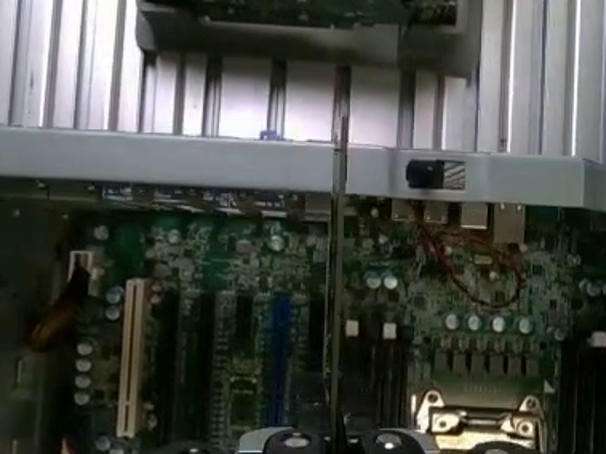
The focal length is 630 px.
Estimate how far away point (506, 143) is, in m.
0.380
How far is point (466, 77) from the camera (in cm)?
38.2
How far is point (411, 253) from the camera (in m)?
0.358
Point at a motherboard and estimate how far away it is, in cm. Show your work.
Location: (200, 341)
Opposite edges: (61, 345), (593, 328)
Size in the image = √((593 − 61)² + (345 − 328)²) = 532 px
Physical size ≈ 29.9 cm
Depth = focal length × physical size / size in the image = 630 × 29.9 / 532 = 35.4 cm
